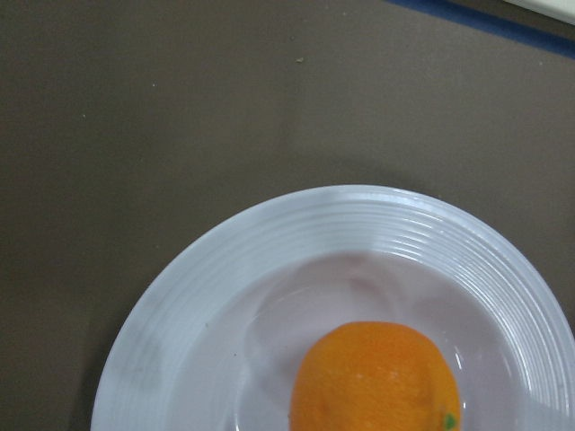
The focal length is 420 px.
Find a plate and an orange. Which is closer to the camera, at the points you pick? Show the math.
Plate: at (212, 343), depth ≈ 18.6 cm
Orange: at (374, 376), depth ≈ 15.0 cm
Comparison: 15.0 < 18.6
Answer: orange
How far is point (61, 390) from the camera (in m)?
0.202
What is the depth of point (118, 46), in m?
0.204
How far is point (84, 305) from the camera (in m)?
0.204
